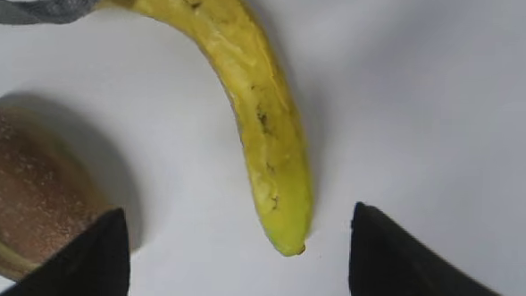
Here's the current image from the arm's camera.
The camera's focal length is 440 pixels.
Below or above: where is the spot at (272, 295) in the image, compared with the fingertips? below
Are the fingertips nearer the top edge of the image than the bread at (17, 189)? no
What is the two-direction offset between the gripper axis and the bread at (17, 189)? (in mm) left: 103 mm; down: 32 mm
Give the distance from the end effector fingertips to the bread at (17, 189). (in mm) 138 mm
